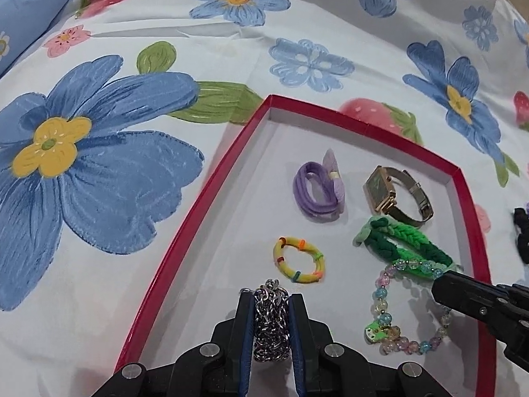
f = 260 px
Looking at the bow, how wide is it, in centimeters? 3.7
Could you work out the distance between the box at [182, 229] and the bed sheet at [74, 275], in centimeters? 7.2
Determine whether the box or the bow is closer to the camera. box
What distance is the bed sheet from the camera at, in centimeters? 11.4
